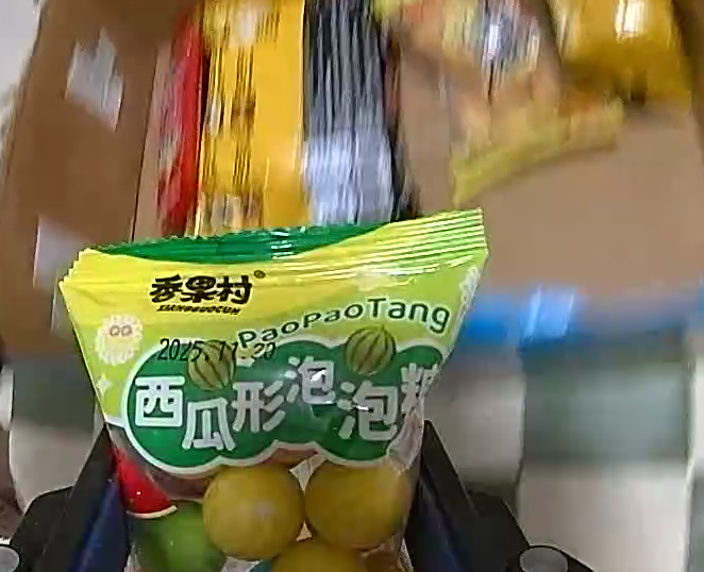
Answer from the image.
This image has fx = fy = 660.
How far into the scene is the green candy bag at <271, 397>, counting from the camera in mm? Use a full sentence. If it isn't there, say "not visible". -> The estimated depth of the green candy bag at <271, 397> from the camera is 88 mm.
